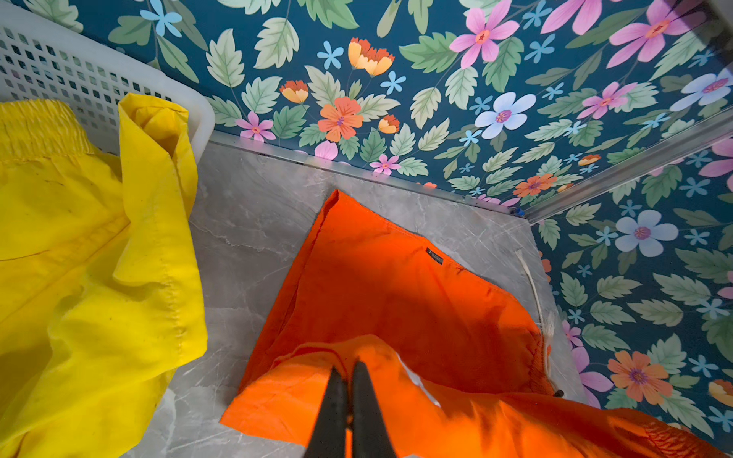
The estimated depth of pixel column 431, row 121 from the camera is 42.7 cm.
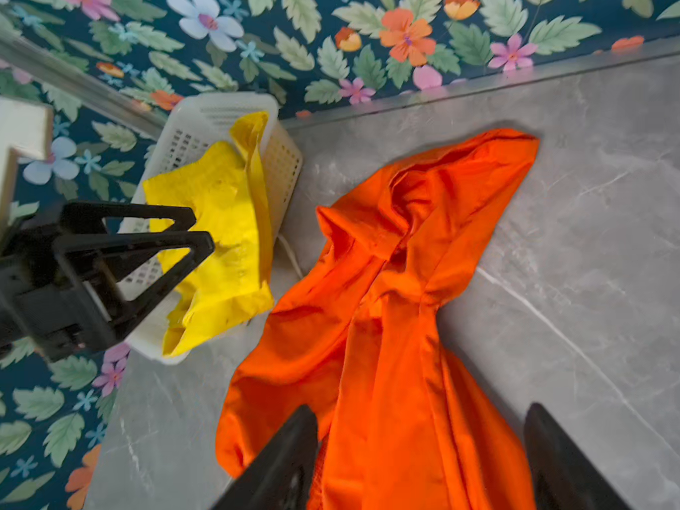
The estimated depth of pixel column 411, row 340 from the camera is 34.3 cm.
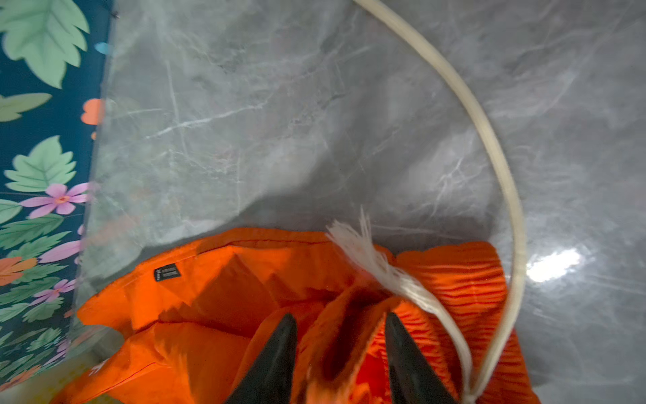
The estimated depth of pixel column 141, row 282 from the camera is 25.7 cm.
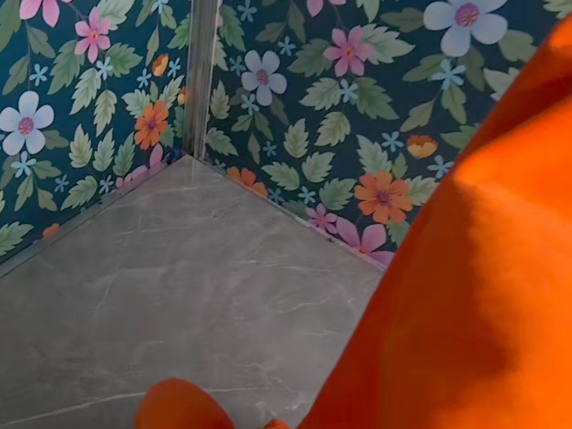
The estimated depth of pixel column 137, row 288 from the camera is 65.1 cm.
